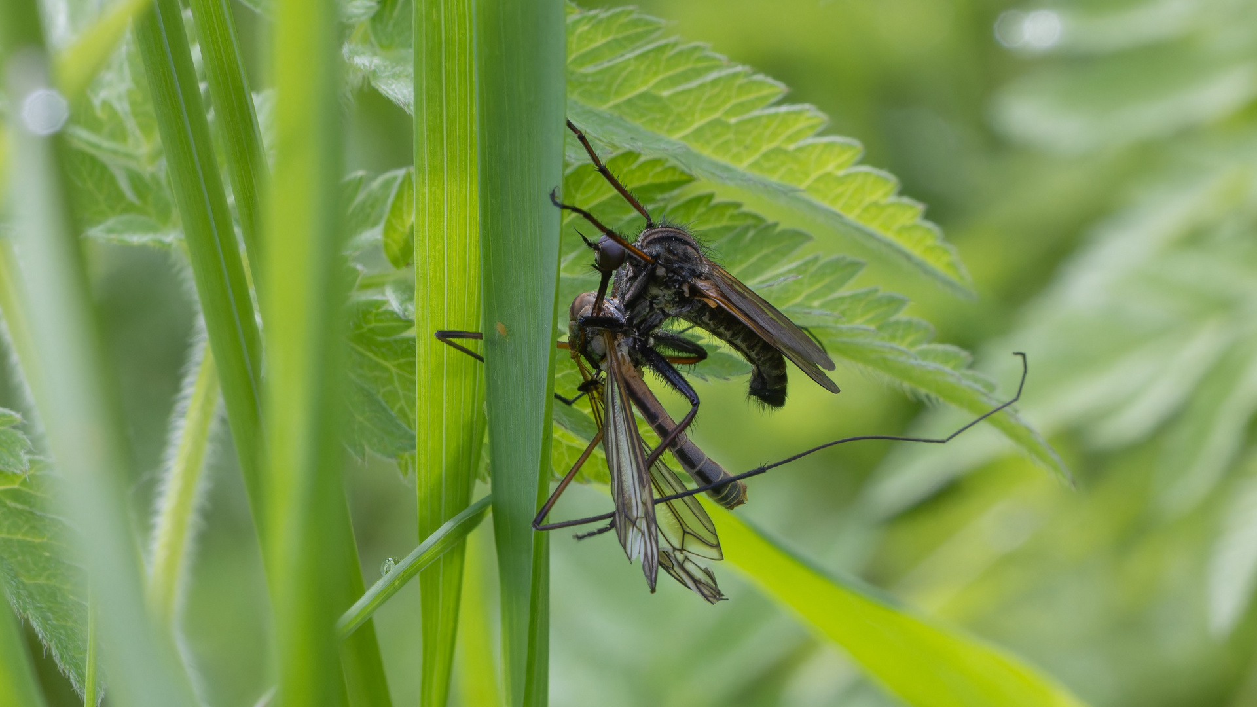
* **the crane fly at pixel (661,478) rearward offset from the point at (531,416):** 2 cm
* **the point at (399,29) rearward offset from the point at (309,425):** 2 cm
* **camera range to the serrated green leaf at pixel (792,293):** 6 cm
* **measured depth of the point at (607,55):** 5 cm
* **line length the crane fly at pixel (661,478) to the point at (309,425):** 3 cm
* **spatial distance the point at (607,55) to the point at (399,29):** 1 cm
